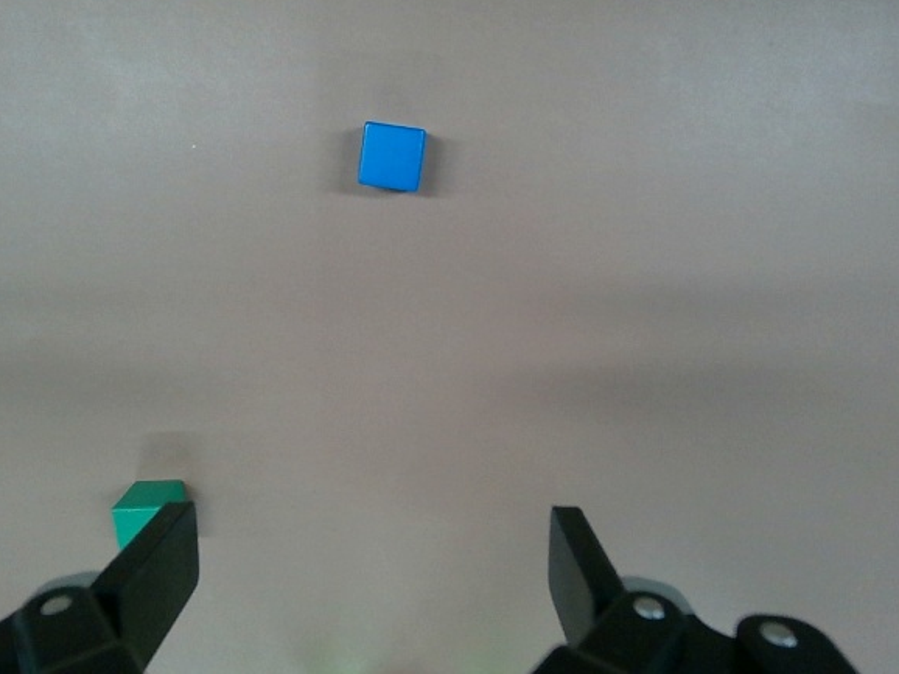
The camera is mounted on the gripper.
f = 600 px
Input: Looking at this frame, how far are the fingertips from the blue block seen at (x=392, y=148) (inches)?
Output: 14.5 inches
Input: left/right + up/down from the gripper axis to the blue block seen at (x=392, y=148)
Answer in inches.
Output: 0.3 inches left / 5.7 inches up
